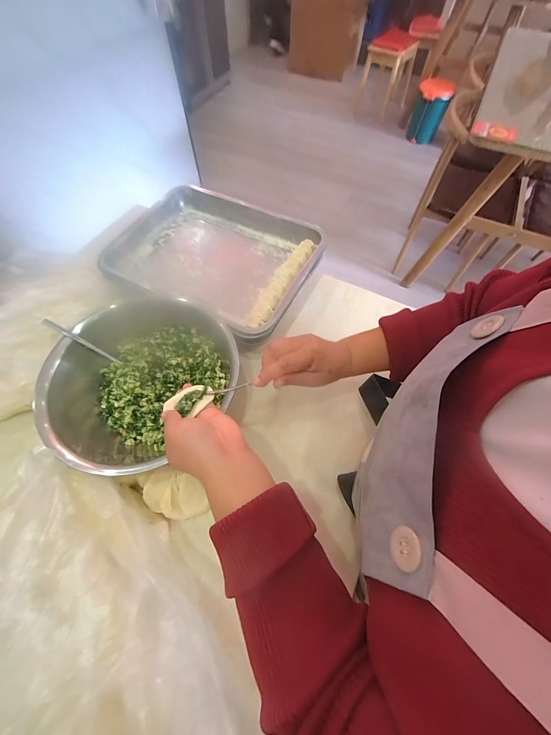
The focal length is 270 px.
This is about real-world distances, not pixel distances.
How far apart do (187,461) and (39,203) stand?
1.96 metres

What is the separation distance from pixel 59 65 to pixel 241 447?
1995 mm

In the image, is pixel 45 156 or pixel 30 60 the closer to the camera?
pixel 30 60

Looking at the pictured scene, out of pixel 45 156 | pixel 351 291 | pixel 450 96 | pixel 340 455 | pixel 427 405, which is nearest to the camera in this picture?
pixel 427 405

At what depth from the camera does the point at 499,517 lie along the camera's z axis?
14.7 centimetres

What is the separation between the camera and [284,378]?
1.059 ft

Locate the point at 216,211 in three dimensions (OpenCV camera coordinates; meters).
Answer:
(-0.134, -0.351, 0.618)

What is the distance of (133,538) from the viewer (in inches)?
11.93

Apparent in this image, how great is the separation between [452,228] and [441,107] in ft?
4.89

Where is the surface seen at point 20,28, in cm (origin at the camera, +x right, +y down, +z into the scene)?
(-103.6, -137.6, 111.5)

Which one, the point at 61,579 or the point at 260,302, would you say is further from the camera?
the point at 260,302

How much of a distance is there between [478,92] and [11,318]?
1.68 m

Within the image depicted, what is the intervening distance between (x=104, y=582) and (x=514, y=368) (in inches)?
16.57

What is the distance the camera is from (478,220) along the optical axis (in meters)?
1.12

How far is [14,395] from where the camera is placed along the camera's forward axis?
1.338ft

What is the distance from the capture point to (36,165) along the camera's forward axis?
1.40 m

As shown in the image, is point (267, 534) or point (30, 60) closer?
point (267, 534)

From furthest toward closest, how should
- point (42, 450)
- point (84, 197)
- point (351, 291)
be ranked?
point (84, 197) > point (351, 291) > point (42, 450)

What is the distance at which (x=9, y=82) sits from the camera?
120.3 centimetres

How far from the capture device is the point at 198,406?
32.8cm

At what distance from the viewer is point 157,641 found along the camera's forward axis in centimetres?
26.1

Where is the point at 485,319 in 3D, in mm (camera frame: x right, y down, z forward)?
(176, -40, 230)

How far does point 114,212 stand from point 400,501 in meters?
2.17
